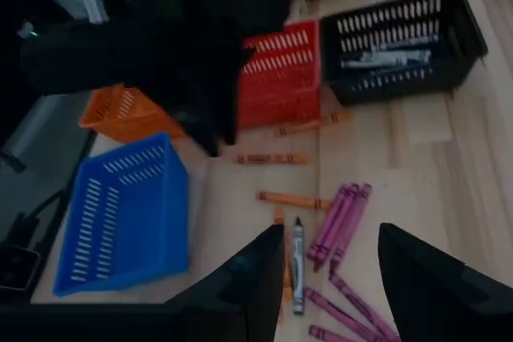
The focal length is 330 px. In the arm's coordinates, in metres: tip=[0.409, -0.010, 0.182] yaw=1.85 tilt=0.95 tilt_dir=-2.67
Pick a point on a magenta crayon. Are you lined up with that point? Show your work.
Magenta crayon: at (384, 330)
Where the gripper would land if lowered vertically: (373, 321)
Offset right in the picture ≈ 0.008 m
Offset up in the picture ≈ -0.006 m
Picture right, in the arm's axes = (cos(yaw), sin(yaw)) = (cos(1.85), sin(1.85)) = (-0.276, 0.961)
Picture up, in the arm's axes = (-sin(yaw), cos(yaw)) = (-0.961, -0.276)
Move = offset right · picture right + offset up · picture up = 0.008 · (-0.276, 0.961) + (-0.006) · (-0.961, -0.276) = (0.004, 0.009) m
New position = tip + move = (0.409, -0.010) + (0.004, 0.009) = (0.413, -0.001) m
Length of the move = √(0.004² + 0.009²) = 0.010 m
Lined up (within 0.02 m)? 0.010 < 0.02, so yes
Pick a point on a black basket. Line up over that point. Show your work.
Black basket: at (389, 23)
Where the gripper would land if lowered vertically: (373, 321)
Offset right in the picture ≈ 0.056 m
Offset up in the picture ≈ 0.316 m
Picture right, in the arm's axes = (cos(yaw), sin(yaw)) = (cos(1.85), sin(1.85)) = (-0.276, 0.961)
Picture up, in the arm's axes = (-sin(yaw), cos(yaw)) = (-0.961, -0.276)
Move = offset right · picture right + offset up · picture up = 0.056 · (-0.276, 0.961) + 0.316 · (-0.961, -0.276) = (-0.319, -0.033) m
New position = tip + move = (0.409, -0.010) + (-0.319, -0.033) = (0.090, -0.043) m
Length of the move = √((-0.319)² + (-0.033)²) = 0.321 m
Lined up before moving (within 0.02 m)? 0.321 ≥ 0.02, so no
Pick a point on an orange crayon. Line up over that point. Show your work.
Orange crayon: at (302, 201)
Where the gripper would land if lowered vertically: (373, 321)
Offset right in the picture ≈ -0.057 m
Offset up in the picture ≈ 0.113 m
Picture right, in the arm's axes = (cos(yaw), sin(yaw)) = (cos(1.85), sin(1.85)) = (-0.276, 0.961)
Picture up, in the arm's axes = (-sin(yaw), cos(yaw)) = (-0.961, -0.276)
Move = offset right · picture right + offset up · picture up = -0.057 · (-0.276, 0.961) + 0.113 · (-0.961, -0.276) = (-0.093, -0.086) m
New position = tip + move = (0.409, -0.010) + (-0.093, -0.086) = (0.316, -0.096) m
Length of the move = √((-0.093)² + (-0.086)²) = 0.127 m
Lined up before moving (within 0.02 m)? 0.127 ≥ 0.02, so no
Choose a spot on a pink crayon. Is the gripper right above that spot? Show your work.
Pink crayon: at (355, 213)
Where the gripper would land if lowered vertically: (373, 321)
Offset right in the picture ≈ -0.007 m
Offset up in the picture ≈ 0.093 m
Picture right, in the arm's axes = (cos(yaw), sin(yaw)) = (cos(1.85), sin(1.85)) = (-0.276, 0.961)
Picture up, in the arm's axes = (-sin(yaw), cos(yaw)) = (-0.961, -0.276)
Move = offset right · picture right + offset up · picture up = -0.007 · (-0.276, 0.961) + 0.093 · (-0.961, -0.276) = (-0.087, -0.032) m
New position = tip + move = (0.409, -0.010) + (-0.087, -0.032) = (0.322, -0.042) m
Length of the move = √((-0.087)² + (-0.032)²) = 0.093 m
Lined up (within 0.02 m)? 0.093 ≥ 0.02, so no
